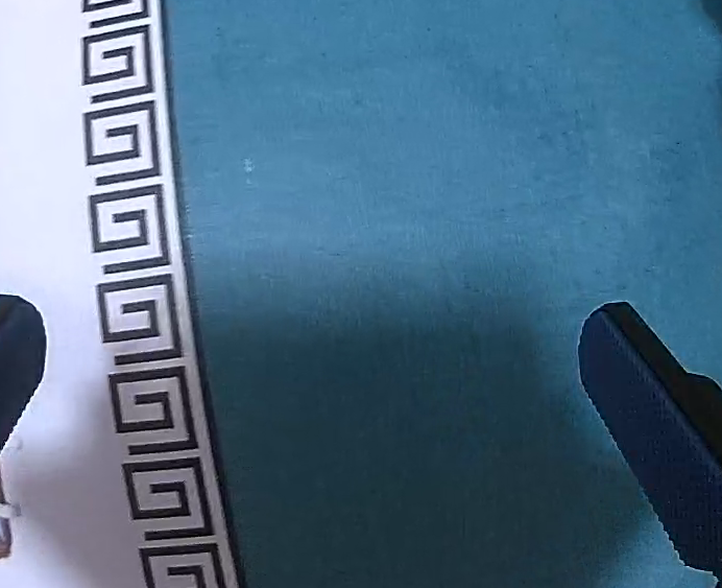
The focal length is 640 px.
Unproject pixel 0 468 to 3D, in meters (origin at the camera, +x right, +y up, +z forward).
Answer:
(-0.098, -0.055, 0.158)

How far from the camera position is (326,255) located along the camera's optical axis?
16.9 centimetres

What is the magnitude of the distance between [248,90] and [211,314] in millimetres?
63

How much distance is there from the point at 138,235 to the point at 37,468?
0.073 m

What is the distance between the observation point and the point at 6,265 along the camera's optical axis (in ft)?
0.530

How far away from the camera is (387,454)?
0.167 m

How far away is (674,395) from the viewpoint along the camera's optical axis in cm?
8.8

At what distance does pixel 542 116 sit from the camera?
0.176 m

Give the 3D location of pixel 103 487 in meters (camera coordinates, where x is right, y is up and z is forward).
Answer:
(-0.067, -0.056, 0.160)

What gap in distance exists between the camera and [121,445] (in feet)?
0.530

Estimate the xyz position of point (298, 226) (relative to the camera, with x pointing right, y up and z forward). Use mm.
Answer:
(-16, 18, 169)

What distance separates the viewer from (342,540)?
16.4cm

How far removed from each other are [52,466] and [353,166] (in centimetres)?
11.8

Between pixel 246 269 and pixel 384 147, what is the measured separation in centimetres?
5.0

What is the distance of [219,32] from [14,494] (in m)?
0.147

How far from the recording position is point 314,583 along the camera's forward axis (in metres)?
0.162

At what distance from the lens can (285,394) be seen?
0.166 meters

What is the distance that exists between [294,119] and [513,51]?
0.068 meters
